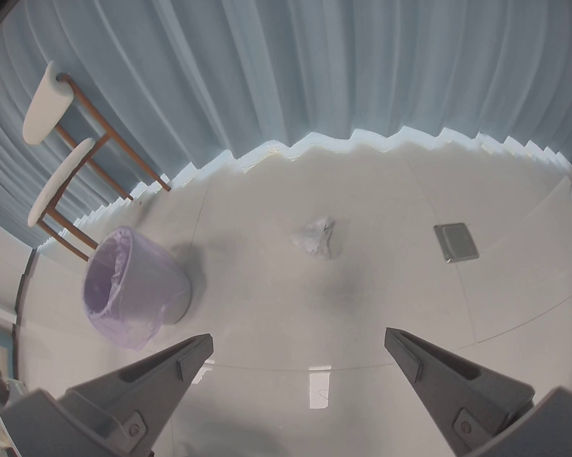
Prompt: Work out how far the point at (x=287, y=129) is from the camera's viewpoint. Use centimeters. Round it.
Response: 67cm.

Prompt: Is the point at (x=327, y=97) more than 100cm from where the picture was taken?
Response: Nope.

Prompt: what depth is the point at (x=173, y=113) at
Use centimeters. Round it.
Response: 59cm.

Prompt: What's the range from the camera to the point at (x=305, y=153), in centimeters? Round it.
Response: 74cm.

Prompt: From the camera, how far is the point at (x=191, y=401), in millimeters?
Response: 341mm.

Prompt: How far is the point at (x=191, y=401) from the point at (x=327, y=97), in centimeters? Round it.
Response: 102cm.

